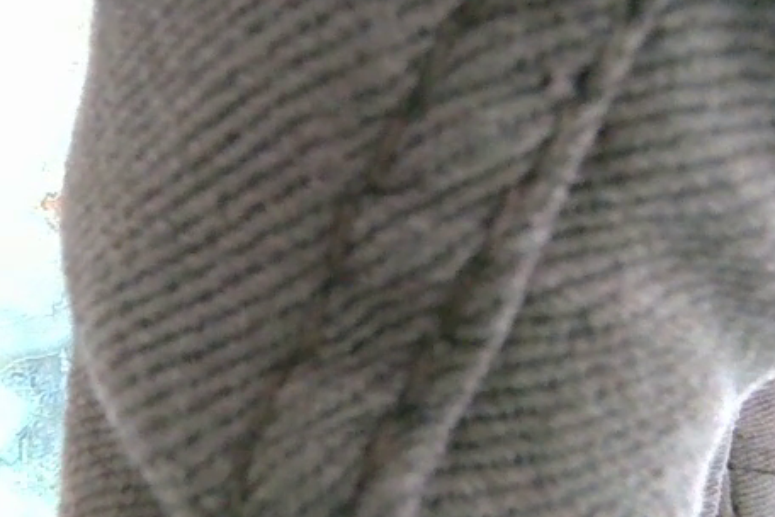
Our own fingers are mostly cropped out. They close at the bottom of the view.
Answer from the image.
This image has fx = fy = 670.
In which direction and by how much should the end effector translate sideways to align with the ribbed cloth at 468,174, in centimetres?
0.8 centimeters right
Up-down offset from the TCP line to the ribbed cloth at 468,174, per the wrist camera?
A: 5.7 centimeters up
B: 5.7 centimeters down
A
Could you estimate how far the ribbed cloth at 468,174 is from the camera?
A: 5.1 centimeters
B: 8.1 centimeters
A
